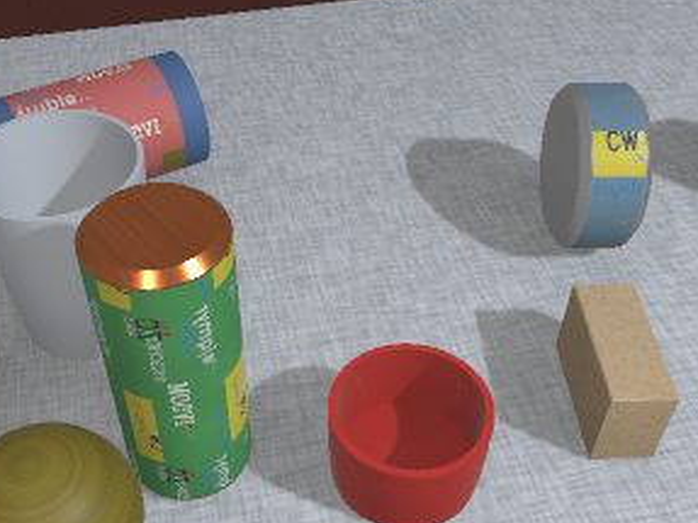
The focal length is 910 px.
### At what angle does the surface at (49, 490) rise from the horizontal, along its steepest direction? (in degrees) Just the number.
21

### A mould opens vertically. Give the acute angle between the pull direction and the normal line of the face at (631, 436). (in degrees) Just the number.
90

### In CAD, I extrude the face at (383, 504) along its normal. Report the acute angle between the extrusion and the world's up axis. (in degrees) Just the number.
87

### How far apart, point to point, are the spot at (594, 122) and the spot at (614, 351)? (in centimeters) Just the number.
11.7

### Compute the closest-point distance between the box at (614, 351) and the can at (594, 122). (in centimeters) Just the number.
4.3

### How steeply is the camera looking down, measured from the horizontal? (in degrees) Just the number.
44

